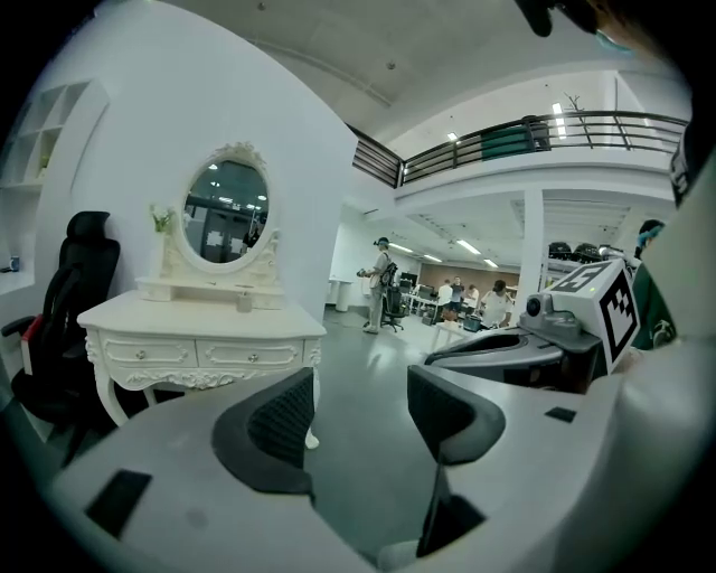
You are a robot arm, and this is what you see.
At which pixel can you see a small container, and how far away, in millimetres?
=> (244,299), 659 millimetres
